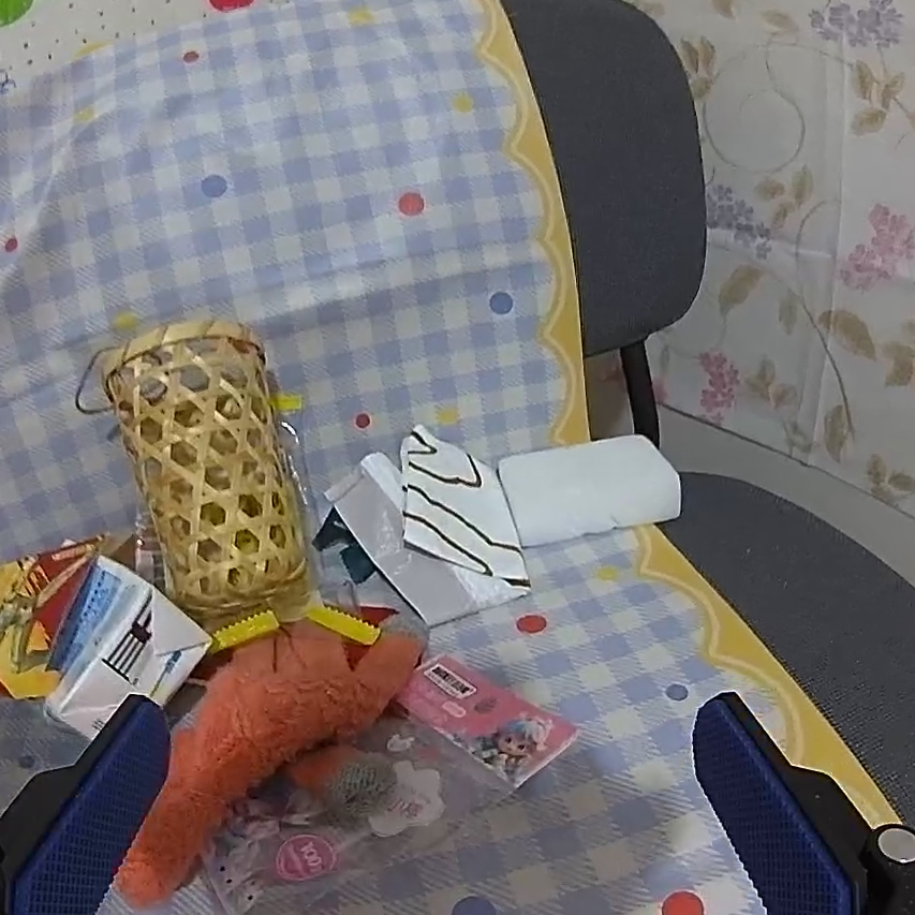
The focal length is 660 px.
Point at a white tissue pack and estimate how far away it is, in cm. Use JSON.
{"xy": [588, 488], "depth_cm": 38.7}
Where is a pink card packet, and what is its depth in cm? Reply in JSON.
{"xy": [485, 714], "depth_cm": 25.8}
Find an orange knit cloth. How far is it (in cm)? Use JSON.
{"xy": [281, 718], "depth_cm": 22.7}
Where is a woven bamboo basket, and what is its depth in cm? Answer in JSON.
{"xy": [212, 471], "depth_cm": 29.6}
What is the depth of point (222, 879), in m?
0.194
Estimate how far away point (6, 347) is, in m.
0.321
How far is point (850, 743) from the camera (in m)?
0.226
